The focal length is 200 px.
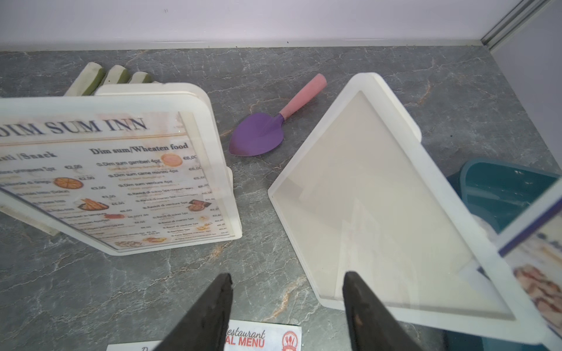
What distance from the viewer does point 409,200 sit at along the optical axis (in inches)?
5.20

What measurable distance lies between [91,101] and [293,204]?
20.6 cm

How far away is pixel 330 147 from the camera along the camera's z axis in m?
0.178

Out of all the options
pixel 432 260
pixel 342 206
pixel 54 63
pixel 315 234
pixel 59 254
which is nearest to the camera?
pixel 432 260

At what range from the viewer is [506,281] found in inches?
4.01

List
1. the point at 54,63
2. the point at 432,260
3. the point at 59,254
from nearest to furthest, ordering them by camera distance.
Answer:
the point at 432,260
the point at 59,254
the point at 54,63

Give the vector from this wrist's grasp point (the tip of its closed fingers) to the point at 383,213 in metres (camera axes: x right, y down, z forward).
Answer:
(0.076, -0.021, 0.056)

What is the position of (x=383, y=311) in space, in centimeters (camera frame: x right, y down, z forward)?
(3.5, 4.6, 6.9)

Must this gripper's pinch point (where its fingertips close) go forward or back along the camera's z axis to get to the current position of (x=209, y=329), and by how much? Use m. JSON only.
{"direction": "back", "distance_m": 0.025}

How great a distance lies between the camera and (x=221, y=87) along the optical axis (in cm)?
37.5

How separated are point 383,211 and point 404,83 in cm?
41.0

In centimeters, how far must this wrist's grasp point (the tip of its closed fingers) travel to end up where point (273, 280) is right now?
20.5

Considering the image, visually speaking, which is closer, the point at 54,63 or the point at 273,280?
the point at 273,280

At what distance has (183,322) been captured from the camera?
0.211ft

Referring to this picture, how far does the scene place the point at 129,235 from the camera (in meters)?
0.222

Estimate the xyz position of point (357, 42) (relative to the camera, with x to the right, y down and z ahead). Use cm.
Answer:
(17.5, -28.7, 46.5)

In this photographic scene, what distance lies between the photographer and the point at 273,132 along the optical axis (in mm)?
348

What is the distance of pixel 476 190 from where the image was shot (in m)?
0.366

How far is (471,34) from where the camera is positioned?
53.1 cm

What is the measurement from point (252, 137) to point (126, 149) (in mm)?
220

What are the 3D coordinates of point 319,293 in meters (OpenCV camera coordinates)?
(0.049, 0.154, 0.268)

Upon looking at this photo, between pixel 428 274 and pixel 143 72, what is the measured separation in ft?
1.523

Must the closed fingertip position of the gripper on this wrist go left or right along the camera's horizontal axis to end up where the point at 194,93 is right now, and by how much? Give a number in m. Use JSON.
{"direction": "left", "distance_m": 0.051}

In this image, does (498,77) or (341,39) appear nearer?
(341,39)

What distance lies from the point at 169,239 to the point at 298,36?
0.445m

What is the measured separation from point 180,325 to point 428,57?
2.122 feet

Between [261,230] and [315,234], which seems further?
[261,230]
